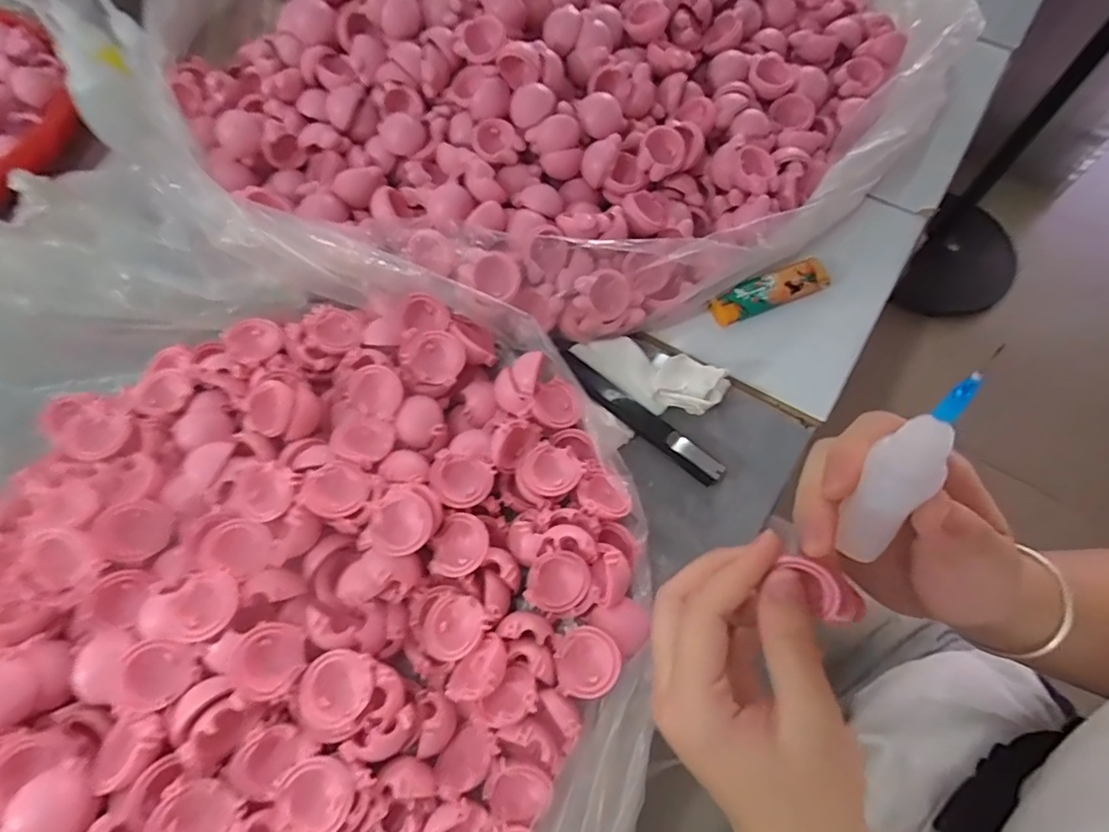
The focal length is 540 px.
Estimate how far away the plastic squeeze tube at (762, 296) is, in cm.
35.2
